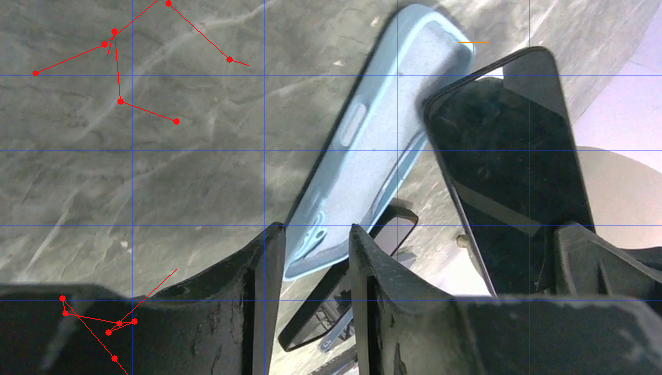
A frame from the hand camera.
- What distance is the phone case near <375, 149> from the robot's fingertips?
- Around 0.061 metres.
